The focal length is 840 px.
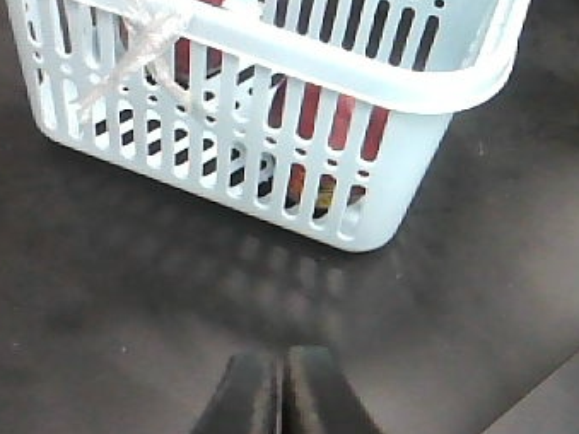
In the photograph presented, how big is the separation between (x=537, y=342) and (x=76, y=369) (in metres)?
0.23

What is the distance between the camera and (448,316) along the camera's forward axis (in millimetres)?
450

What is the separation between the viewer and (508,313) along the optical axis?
1.499ft

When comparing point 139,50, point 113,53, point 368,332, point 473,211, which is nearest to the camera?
point 139,50

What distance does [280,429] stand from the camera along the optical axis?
0.10 metres

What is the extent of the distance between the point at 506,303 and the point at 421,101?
6.30 inches

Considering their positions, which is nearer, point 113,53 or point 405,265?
point 113,53

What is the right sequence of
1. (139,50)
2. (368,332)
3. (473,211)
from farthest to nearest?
(473,211)
(368,332)
(139,50)

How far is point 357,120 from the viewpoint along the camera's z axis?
1.236 ft

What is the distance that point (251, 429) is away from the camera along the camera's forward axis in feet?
0.30

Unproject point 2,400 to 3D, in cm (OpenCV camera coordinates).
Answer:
(-13.0, 8.3, 38.6)

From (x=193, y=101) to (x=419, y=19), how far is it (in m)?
0.18

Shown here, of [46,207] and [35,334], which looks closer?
[35,334]

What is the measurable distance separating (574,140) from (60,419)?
364 millimetres

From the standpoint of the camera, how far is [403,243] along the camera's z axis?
1.574ft

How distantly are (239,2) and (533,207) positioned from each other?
23.9 cm

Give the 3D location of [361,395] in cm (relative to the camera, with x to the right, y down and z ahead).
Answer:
(3.4, 8.7, 41.3)

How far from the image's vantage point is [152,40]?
35.7 centimetres

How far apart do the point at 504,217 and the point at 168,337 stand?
21.3cm

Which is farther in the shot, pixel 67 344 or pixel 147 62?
pixel 67 344

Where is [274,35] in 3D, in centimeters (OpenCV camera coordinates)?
(-0.7, -7.5, 34.9)

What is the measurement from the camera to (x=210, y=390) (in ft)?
1.32

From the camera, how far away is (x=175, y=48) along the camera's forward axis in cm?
40.5
